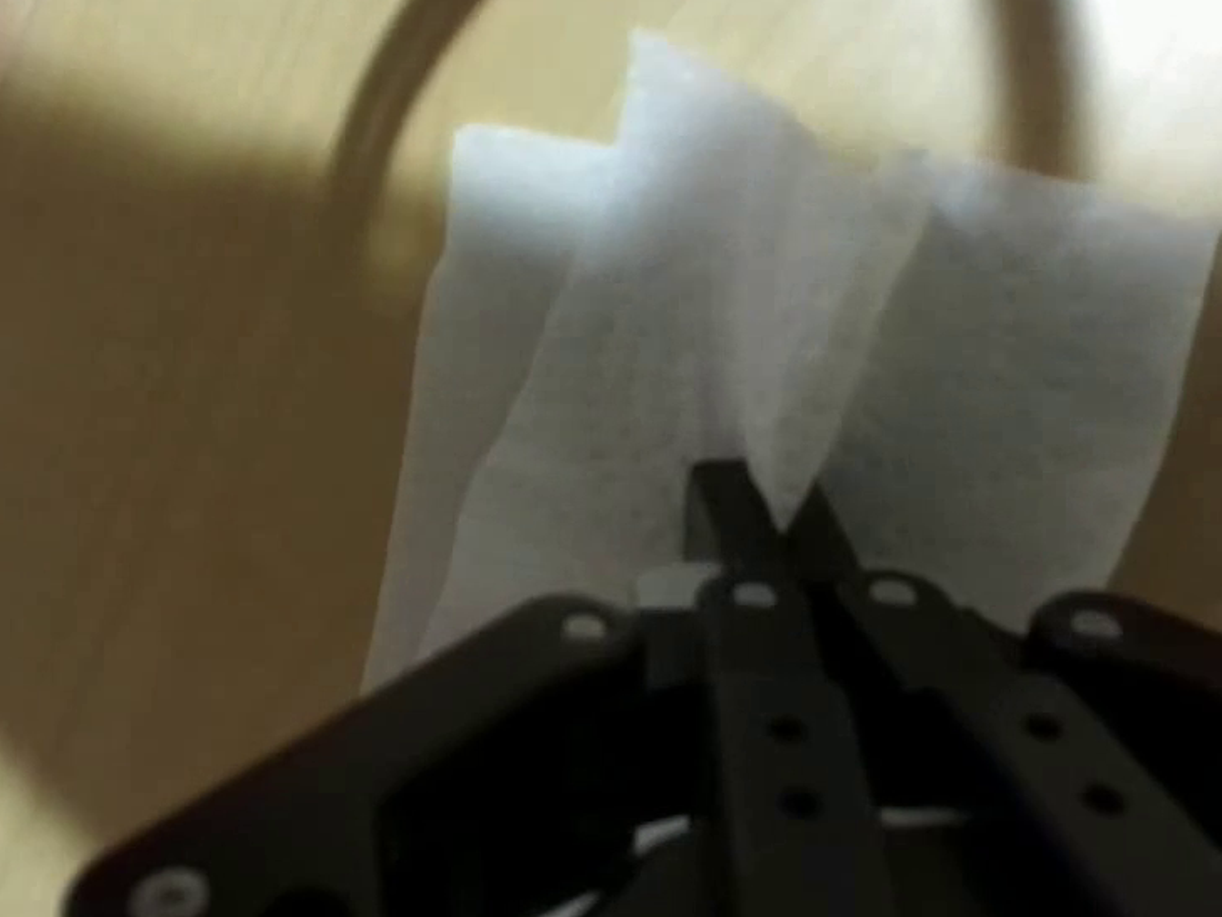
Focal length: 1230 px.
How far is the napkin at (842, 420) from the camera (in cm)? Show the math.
Physical size ≈ 10.8 cm
Opposite edges: (418, 344), (1154, 477)
Size in the image = √((1154 − 418)² + (477 − 344)²) = 748 px
Depth = focal length × physical size / size in the image = 1230 × 10.8 / 748 = 17.8 cm
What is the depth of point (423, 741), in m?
0.10
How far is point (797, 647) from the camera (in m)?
0.12
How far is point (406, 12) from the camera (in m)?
0.20
